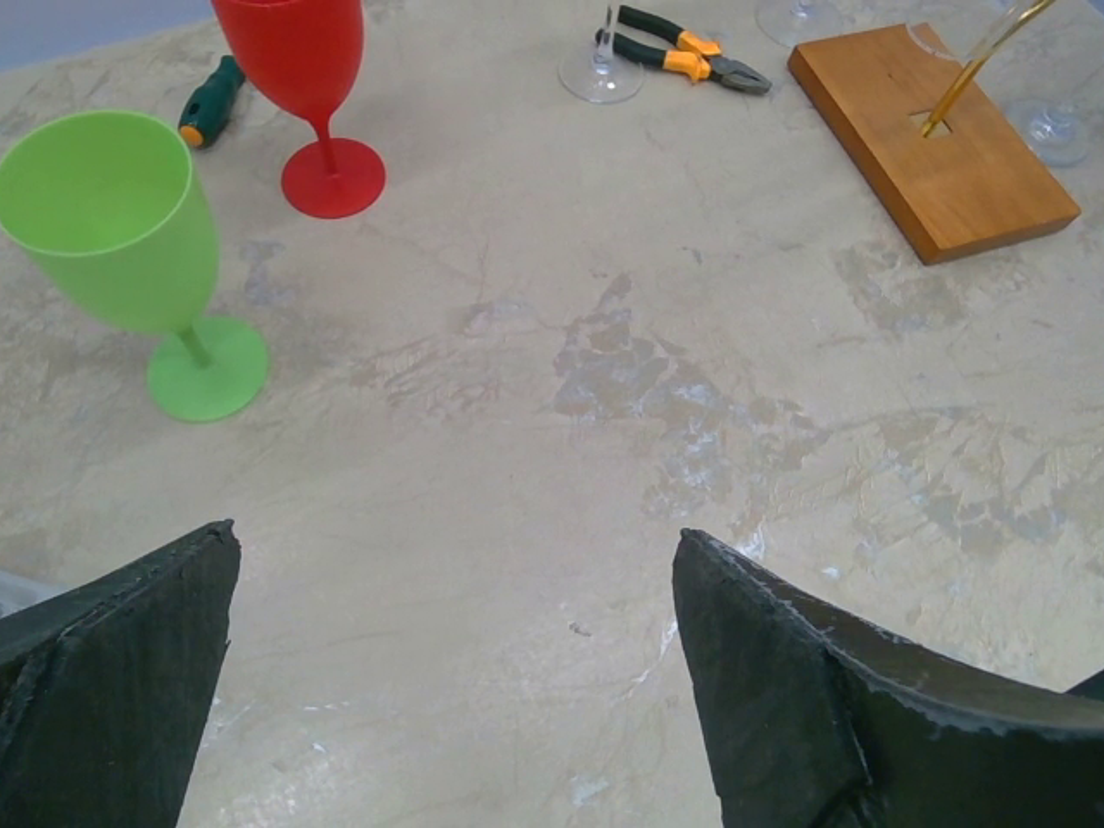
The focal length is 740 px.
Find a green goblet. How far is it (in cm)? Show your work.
Pixel: (100, 207)
Edge pixels: (42, 126), (264, 378)
Apparent span = √((264 − 42)² + (378 − 126)²) = 336 px
True span ≈ 18.0 cm
Depth = focal length × true span ÷ apparent span = 740 × 18.0 ÷ 336 = 39.6 cm
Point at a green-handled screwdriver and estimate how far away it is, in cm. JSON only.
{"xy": [213, 99], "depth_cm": 53.1}
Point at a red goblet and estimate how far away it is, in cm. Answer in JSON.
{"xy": [294, 38], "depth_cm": 38.9}
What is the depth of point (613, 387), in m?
0.468
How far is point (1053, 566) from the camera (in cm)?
42.8
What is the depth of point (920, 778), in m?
0.064
